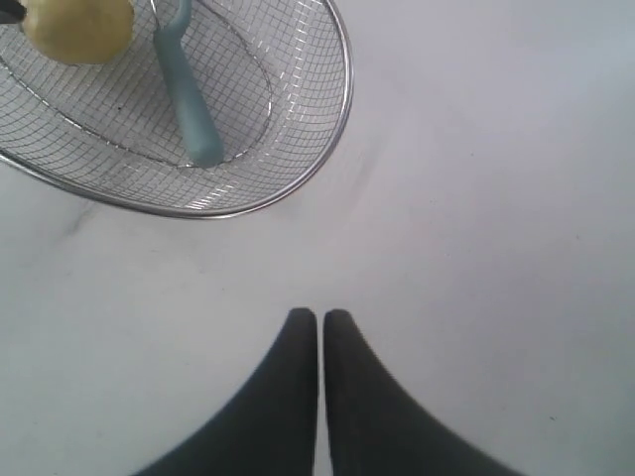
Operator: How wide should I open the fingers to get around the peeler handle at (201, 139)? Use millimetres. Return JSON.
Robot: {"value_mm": 20}
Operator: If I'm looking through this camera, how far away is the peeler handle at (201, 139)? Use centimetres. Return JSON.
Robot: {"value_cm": 33}
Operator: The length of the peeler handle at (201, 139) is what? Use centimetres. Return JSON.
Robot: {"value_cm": 10}
